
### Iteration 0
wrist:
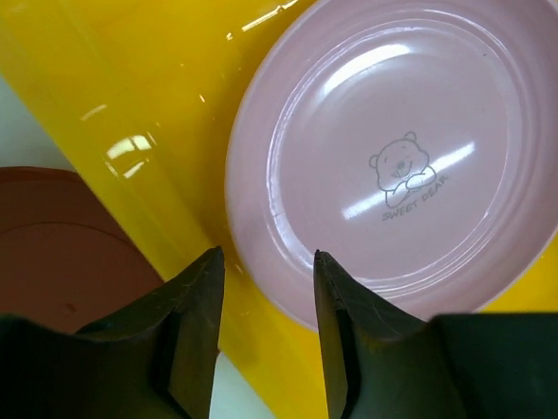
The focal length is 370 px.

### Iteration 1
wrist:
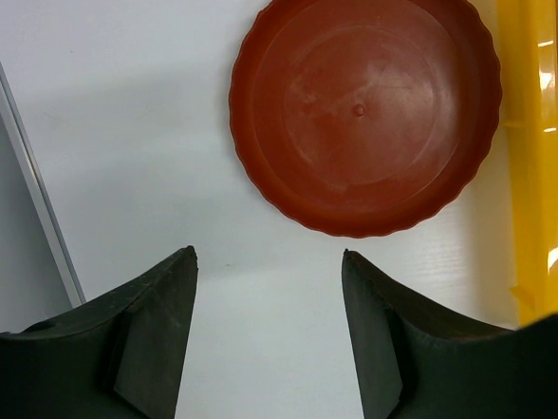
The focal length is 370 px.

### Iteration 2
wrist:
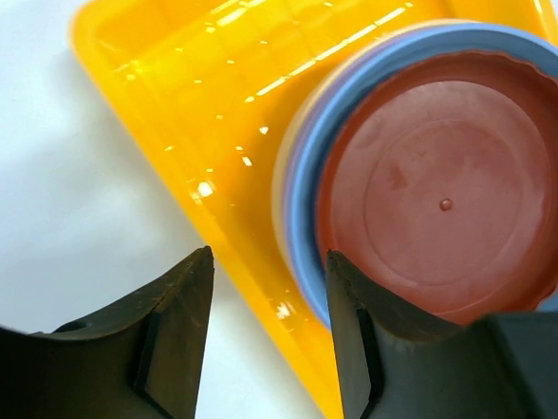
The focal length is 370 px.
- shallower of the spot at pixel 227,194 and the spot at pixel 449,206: The spot at pixel 449,206.
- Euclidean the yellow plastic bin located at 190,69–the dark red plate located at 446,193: 7.2 inches.
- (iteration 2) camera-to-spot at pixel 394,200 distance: 8.7 inches.
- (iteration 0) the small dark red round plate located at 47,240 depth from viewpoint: 7.5 inches.
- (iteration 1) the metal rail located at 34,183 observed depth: 11.3 inches.
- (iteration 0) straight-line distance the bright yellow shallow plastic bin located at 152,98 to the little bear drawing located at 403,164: 5.2 inches.
